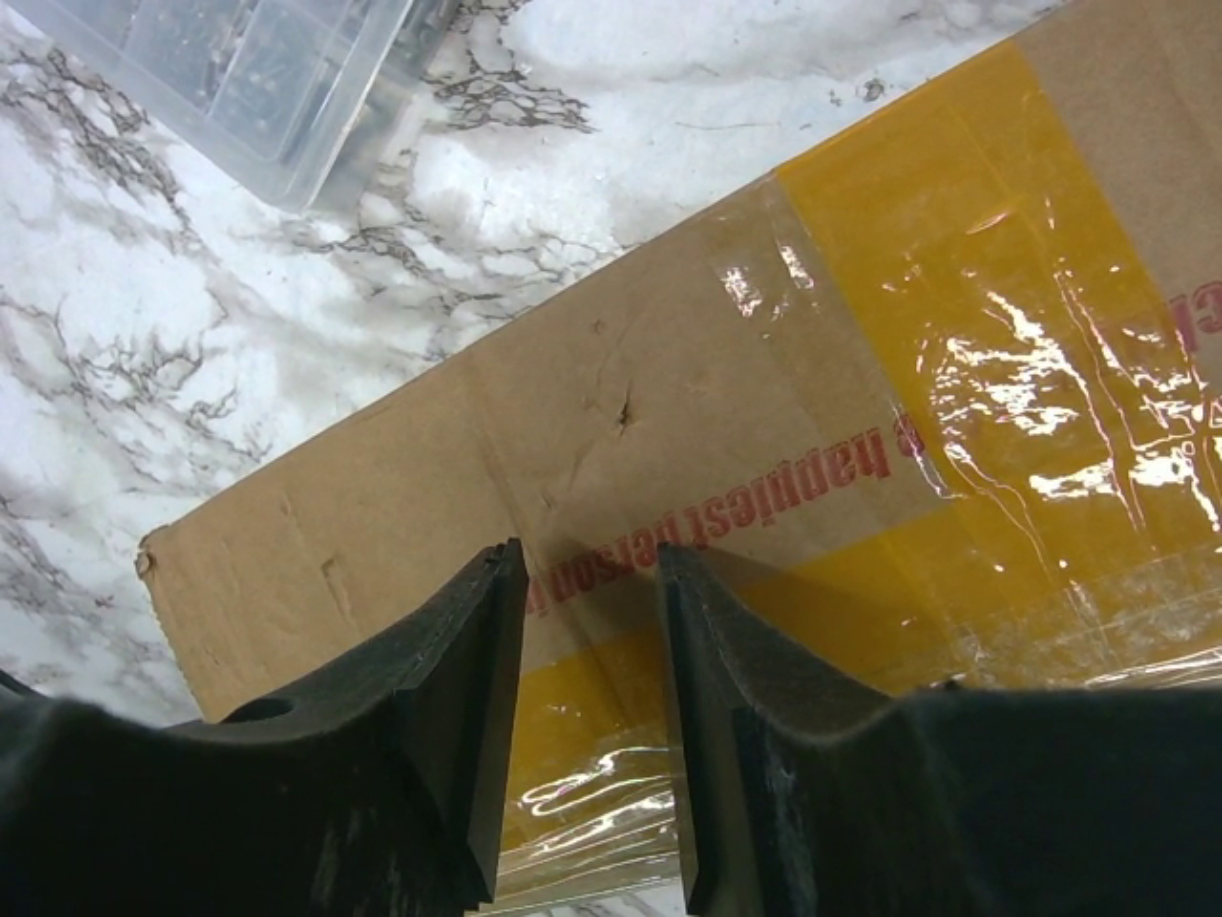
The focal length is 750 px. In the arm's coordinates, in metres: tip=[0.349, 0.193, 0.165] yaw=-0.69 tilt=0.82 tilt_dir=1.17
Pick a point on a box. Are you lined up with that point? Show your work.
Box: at (905, 381)
Spot straight below the gripper: (596, 556)
Gap right in the image ≈ 0.059 m
Gap up in the image ≈ 0.034 m
Image right, in the arm's axes = (cos(yaw), sin(yaw)) = (cos(-0.69), sin(-0.69)) = (0.771, -0.637)
Image up, in the arm's axes = (-sin(yaw), cos(yaw)) = (0.637, 0.771)
Move = gap right × image right + gap up × image up = 0.059 × (0.771, -0.637) + 0.034 × (0.637, 0.771) = (0.067, -0.011) m
Goal = tip + move = (0.349, 0.193) + (0.067, -0.011) = (0.416, 0.182) m
Length of the move = √(0.067² + (-0.011)²) = 0.068 m
Lined up (within 0.02 m)? 0.068 ≥ 0.02, so no
